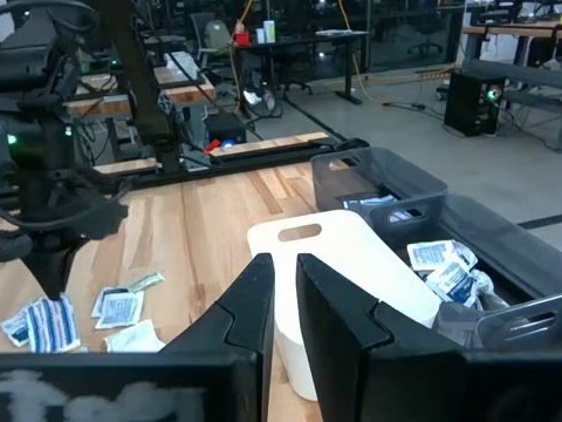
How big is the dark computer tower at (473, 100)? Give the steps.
Actual span ≈ 47.0 cm
Opposite edges: (468, 135), (478, 74)
Apparent span = √((478 − 468)² + (135 − 74)²) = 62 px
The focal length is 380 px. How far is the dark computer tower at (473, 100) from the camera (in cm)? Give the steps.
Depth = focal length × actual span ÷ apparent span = 380 × 47.0 ÷ 62 = 288.1 cm
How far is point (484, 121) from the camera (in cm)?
300.0
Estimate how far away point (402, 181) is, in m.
0.604
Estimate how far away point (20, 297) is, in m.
0.497
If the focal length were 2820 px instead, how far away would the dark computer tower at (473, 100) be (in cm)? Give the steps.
Depth = focal length × actual span ÷ apparent span = 2820 × 47.0 ÷ 62 = 2137.7 cm
